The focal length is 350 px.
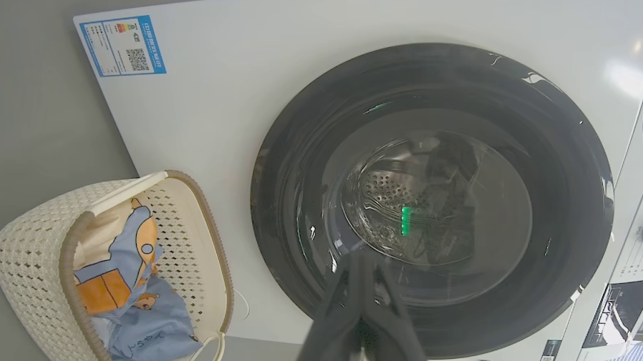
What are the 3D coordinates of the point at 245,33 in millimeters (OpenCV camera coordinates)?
(-88, -170, 435)

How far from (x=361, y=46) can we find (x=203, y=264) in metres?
0.415

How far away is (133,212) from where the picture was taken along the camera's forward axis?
1.492 ft

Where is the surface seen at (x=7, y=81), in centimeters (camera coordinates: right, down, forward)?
(-35.0, -11.1, 43.2)

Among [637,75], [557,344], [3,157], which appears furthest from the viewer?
[557,344]

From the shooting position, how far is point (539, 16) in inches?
13.43

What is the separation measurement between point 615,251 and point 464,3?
0.388 m

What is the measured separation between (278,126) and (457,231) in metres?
0.302

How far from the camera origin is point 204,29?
0.446m

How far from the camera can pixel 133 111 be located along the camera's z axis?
0.529 metres

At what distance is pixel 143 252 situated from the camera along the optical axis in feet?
1.566

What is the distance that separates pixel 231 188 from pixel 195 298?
0.684ft

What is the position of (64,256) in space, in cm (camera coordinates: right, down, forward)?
(-24.2, 7.3, 35.9)

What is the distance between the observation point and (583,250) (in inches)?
16.41

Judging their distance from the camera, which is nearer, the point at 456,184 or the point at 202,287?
the point at 456,184

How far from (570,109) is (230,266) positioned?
0.547 m

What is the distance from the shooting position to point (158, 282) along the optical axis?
0.585 meters

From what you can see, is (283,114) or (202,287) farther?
(202,287)

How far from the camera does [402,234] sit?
0.549m

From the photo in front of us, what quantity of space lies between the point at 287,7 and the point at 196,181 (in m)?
0.288

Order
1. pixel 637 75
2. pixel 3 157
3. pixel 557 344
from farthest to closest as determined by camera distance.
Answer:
pixel 557 344, pixel 3 157, pixel 637 75

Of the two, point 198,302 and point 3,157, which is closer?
point 3,157

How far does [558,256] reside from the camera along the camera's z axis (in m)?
0.436
